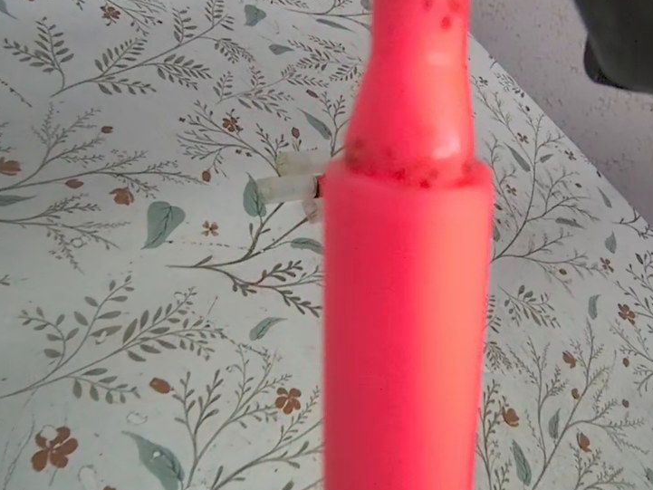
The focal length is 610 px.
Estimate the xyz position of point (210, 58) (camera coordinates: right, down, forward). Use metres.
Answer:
(-0.083, -0.129, 0.446)

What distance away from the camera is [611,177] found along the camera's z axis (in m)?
0.645

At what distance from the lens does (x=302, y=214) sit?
39.7 cm

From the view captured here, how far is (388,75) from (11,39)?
39.7 cm

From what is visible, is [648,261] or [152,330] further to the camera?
[648,261]

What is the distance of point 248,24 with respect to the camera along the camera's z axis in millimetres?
493

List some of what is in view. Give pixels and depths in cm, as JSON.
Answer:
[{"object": "red pen", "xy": [403, 365], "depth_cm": 5.3}]

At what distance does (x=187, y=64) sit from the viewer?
43.4 cm

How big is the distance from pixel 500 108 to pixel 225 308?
0.376 meters

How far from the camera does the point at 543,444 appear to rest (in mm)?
373

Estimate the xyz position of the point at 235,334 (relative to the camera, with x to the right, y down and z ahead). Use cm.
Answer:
(-4.6, 4.2, 33.1)

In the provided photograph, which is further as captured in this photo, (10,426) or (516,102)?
(516,102)

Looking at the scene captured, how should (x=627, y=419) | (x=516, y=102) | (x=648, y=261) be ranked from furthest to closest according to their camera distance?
(x=516, y=102)
(x=648, y=261)
(x=627, y=419)

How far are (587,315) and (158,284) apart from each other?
317 mm

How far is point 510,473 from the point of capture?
1.150 feet

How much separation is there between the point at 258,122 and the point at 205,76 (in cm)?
4.9

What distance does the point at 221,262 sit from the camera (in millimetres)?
352

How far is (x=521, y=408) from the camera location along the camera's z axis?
382 millimetres
